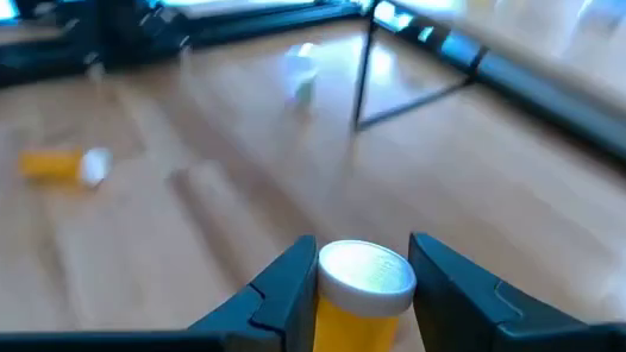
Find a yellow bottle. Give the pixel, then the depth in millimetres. (351,308), 88 millimetres
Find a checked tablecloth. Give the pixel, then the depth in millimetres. This photo doesn't show any checked tablecloth.
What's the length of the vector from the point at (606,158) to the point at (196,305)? 445 millimetres
